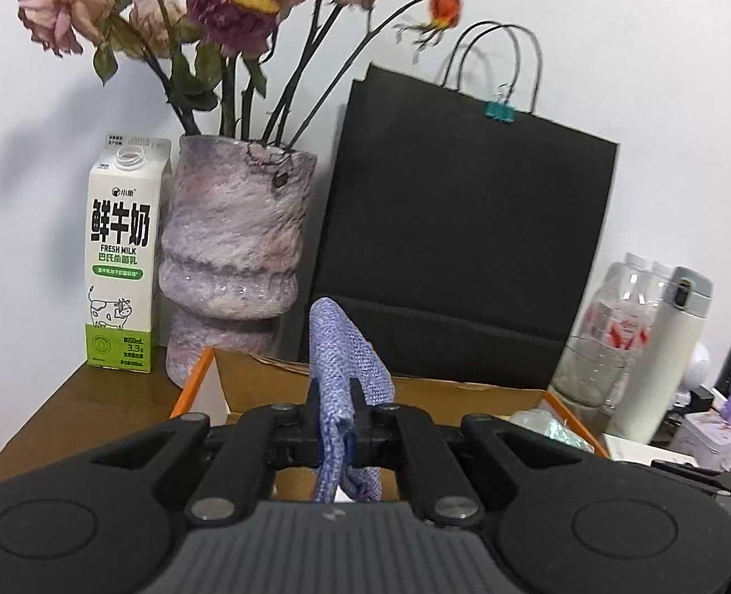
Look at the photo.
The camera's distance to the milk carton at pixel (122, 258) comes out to 13.3 inches.
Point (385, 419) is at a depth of 4.2 inches.
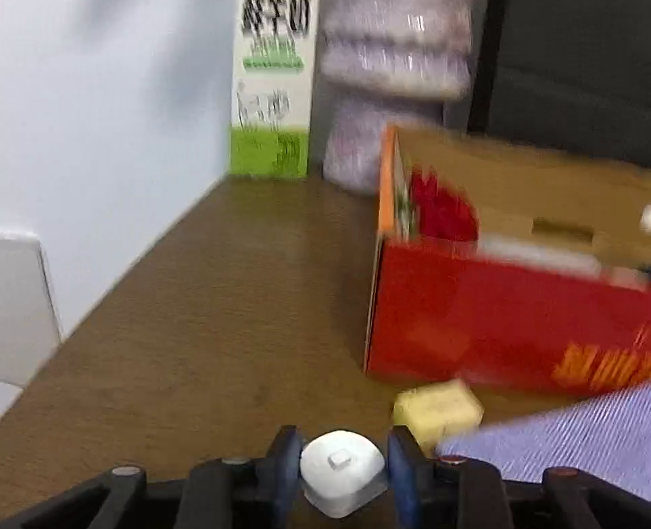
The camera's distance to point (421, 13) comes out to 14.2 inches.
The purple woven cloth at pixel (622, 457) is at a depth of 6.0 inches.
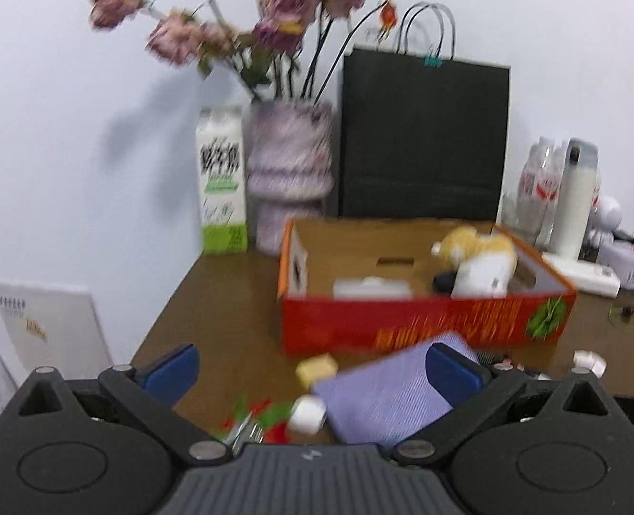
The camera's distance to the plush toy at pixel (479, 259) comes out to 14.8 inches.
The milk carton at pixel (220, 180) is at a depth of 20.9 inches.
